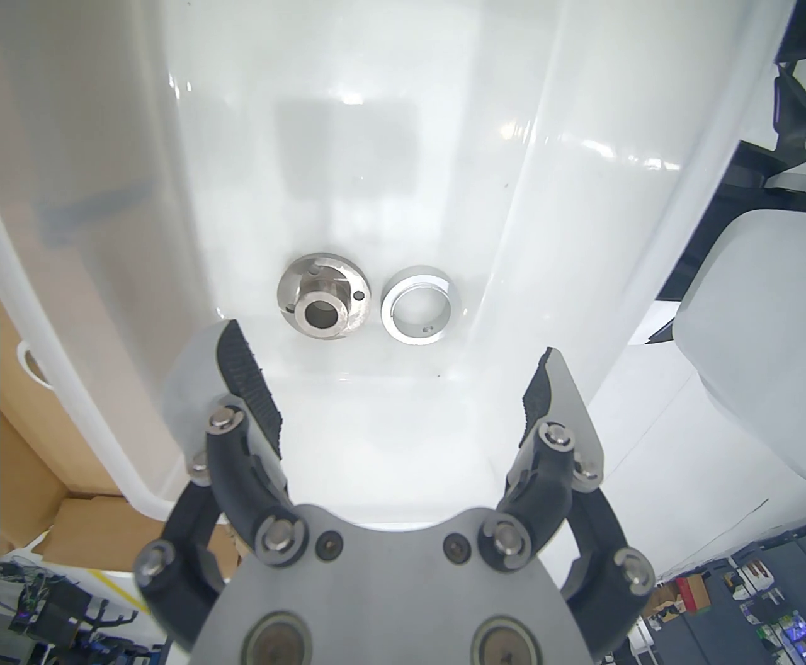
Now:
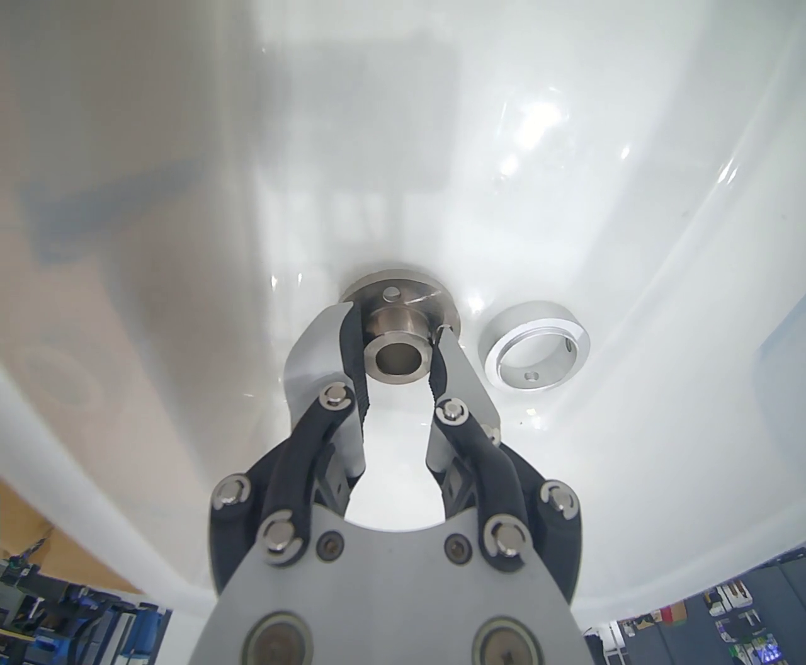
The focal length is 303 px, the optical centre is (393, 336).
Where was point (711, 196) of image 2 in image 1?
[526, 167]
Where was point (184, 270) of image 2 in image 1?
[139, 254]
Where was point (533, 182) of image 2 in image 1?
[383, 176]
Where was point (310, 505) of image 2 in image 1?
on the gripper
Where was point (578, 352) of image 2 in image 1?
[450, 302]
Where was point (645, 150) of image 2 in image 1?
[458, 142]
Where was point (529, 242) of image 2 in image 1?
[393, 219]
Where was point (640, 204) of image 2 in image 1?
[469, 182]
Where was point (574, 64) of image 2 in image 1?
[387, 92]
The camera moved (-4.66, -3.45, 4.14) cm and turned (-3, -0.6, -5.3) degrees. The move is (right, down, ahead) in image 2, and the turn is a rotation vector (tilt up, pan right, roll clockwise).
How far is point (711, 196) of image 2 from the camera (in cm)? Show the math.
In image 1: (526, 167)
Lens distortion: too large to triangulate
Estimated depth ~ 10.9 cm
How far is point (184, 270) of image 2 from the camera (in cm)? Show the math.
In image 1: (139, 254)
Lens distortion: too large to triangulate
Estimated depth ~ 8.6 cm
